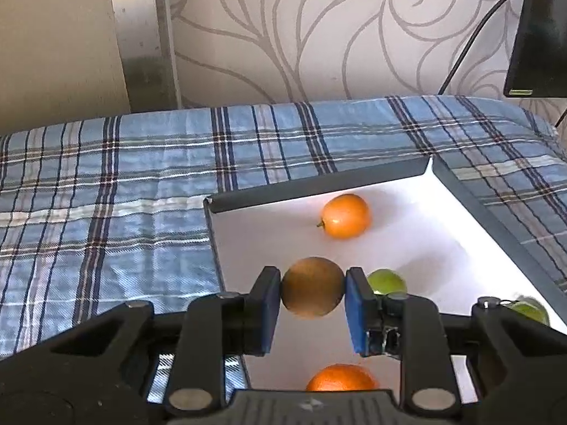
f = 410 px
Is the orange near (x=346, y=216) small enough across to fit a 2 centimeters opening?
No.
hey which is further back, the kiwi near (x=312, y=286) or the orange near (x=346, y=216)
The orange.
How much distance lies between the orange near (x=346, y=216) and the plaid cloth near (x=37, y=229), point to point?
24.9 centimeters.
